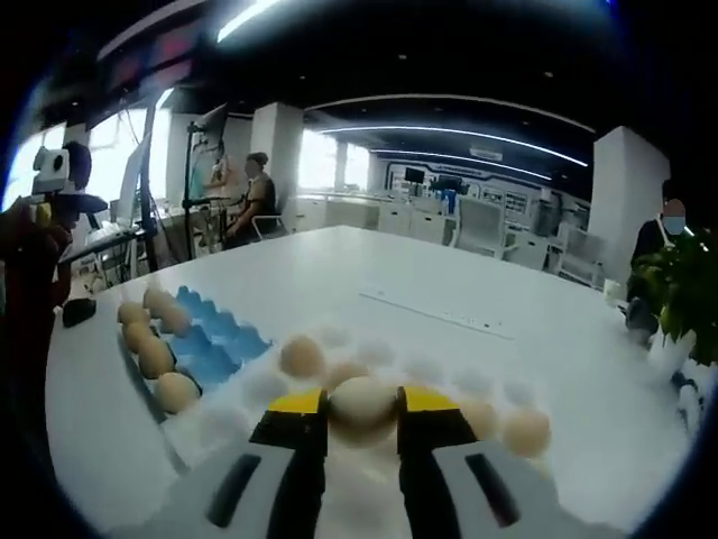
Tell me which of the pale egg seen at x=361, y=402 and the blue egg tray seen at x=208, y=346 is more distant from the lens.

The blue egg tray, it's more distant.

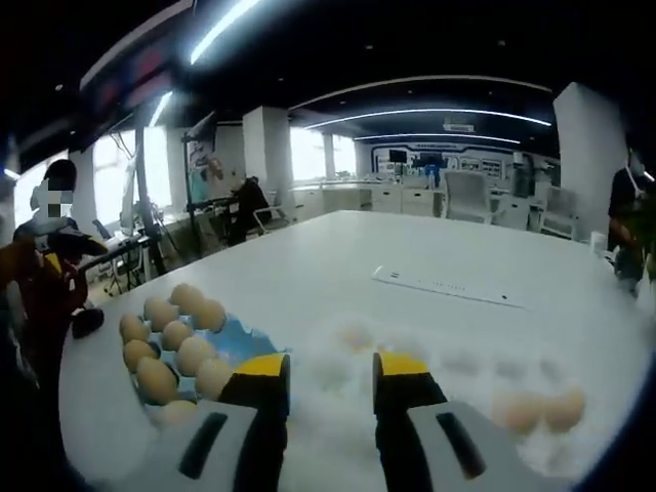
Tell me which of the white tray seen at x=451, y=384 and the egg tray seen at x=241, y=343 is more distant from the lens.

The egg tray, it's more distant.

